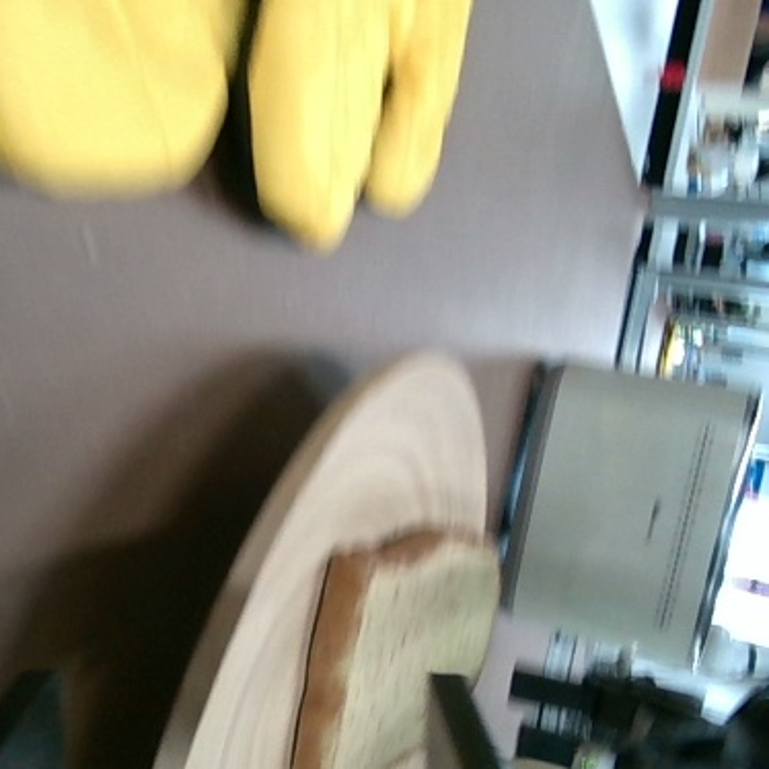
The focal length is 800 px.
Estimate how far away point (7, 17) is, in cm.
13.1
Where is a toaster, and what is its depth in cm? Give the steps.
Pixel: (636, 517)
Endpoints: (592, 640), (653, 379)
Span in the image = sqrt((653 - 592)^2 + (640 - 379)^2) = 268 px
Real span ≈ 23.0 cm
Depth = focal length * real span / span in the image = 800 * 23.0 / 268 = 68.7 cm
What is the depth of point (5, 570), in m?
0.179
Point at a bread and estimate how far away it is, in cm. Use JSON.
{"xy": [389, 658], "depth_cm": 27.9}
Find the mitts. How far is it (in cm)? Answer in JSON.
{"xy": [186, 54], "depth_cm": 17.1}
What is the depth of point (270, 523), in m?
0.208
